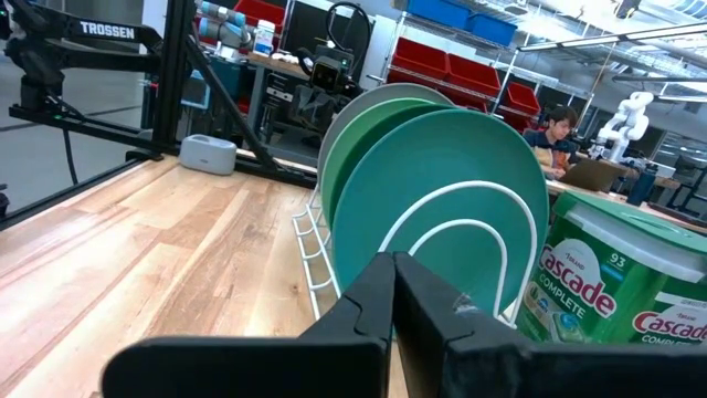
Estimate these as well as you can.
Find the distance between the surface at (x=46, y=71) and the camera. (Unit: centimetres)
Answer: approx. 65.9 centimetres
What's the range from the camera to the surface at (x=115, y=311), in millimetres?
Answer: approx. 315 millimetres
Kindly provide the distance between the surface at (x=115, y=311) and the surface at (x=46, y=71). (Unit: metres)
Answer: approx. 0.602 metres
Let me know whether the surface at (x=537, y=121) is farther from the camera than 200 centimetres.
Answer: yes
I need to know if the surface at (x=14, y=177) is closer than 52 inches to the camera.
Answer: no
